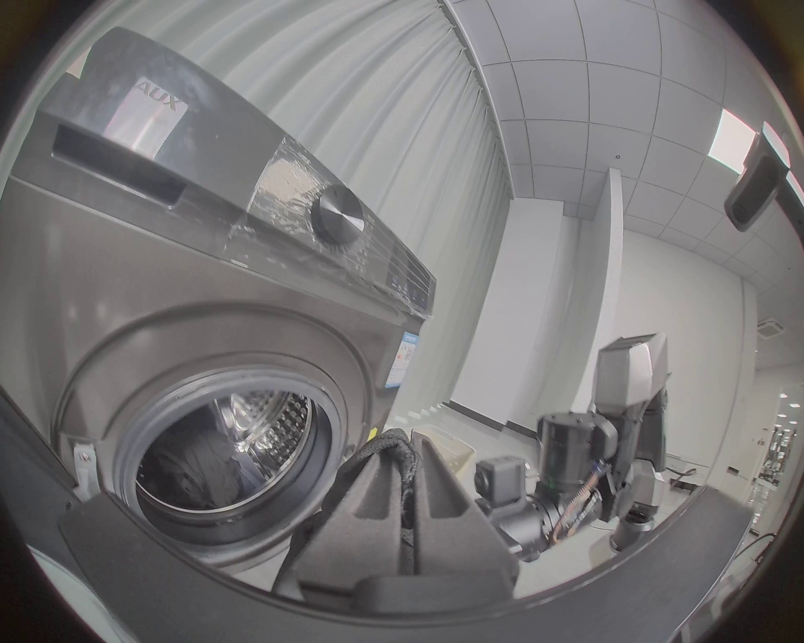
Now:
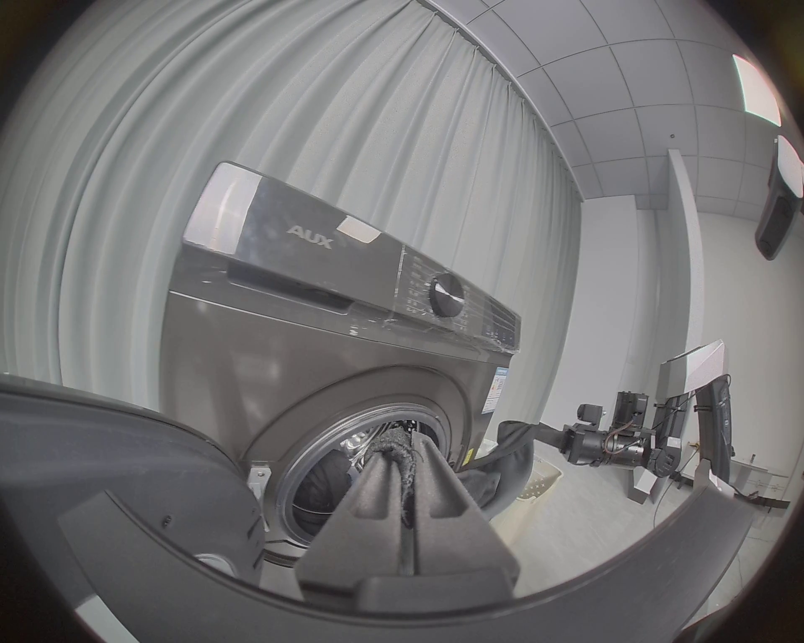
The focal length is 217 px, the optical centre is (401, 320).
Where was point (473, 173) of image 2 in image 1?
[411, 139]
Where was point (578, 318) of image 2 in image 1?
[491, 304]
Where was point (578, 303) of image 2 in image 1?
[493, 290]
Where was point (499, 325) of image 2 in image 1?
[409, 279]
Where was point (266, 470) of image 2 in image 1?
[92, 452]
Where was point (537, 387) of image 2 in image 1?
[448, 366]
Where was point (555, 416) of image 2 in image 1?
[465, 394]
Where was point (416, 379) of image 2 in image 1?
[288, 331]
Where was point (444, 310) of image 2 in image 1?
[332, 233]
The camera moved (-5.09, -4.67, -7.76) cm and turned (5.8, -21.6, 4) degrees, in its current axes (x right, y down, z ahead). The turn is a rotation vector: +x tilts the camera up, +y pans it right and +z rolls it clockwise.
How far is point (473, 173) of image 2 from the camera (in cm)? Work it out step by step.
Match in image 1: (411, 139)
Lens distortion: too large to triangulate
Estimated depth ≈ 100.5 cm
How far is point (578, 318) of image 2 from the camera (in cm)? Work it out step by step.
Match in image 1: (491, 304)
Lens distortion: too large to triangulate
Estimated depth ≈ 202.9 cm
